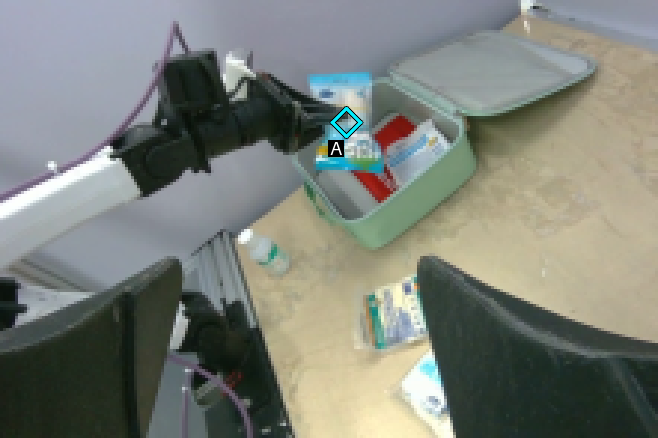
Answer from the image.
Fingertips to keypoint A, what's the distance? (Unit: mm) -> The separation between the fingertips and keypoint A measures 412 millimetres.
